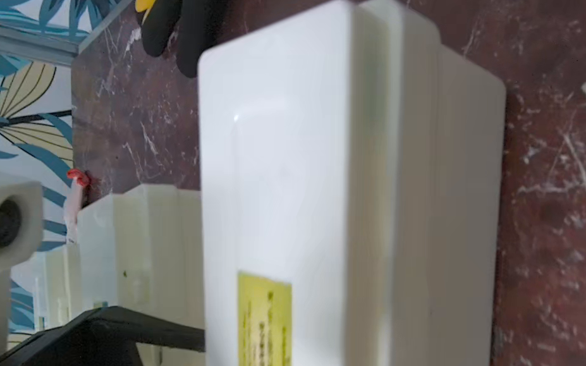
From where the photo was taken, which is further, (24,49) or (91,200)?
(24,49)

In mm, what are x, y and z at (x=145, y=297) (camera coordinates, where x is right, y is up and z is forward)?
(-80, -61, 247)

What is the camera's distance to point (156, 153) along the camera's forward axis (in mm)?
469

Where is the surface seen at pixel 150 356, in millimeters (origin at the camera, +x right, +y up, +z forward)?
(-77, -91, 239)

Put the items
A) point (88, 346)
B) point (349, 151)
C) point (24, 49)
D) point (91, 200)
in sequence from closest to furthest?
point (349, 151) → point (88, 346) → point (91, 200) → point (24, 49)

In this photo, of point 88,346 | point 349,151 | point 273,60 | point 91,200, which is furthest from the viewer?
point 91,200

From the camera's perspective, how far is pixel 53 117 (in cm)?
79.6

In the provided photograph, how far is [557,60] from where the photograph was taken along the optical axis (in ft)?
0.510

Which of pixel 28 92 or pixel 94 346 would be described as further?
pixel 28 92

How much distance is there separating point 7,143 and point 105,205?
591 mm

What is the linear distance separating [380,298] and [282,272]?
0.031m

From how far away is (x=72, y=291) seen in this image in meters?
0.423

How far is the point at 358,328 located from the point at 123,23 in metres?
0.530

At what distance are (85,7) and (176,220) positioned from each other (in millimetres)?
511

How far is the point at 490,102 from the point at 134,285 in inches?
8.10

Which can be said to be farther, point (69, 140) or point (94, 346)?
point (69, 140)

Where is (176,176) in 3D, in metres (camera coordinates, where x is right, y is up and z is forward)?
(-0.106, 0.003, 0.429)

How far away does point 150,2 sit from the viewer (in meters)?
0.424

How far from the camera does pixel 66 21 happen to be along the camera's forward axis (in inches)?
28.04

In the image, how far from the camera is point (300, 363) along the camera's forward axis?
0.121 meters

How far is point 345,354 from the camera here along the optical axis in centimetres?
11.0

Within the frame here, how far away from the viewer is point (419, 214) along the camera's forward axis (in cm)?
12.2
